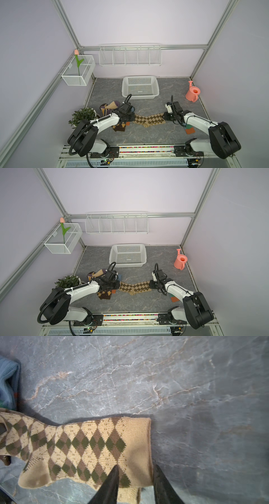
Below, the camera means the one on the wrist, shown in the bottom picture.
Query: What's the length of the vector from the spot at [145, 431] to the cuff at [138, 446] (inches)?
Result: 0.7 inches.
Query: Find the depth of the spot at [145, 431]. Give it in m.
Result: 0.100 meters.
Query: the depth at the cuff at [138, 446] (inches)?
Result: 4.1 inches.
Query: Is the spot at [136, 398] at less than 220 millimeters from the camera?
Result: Yes.
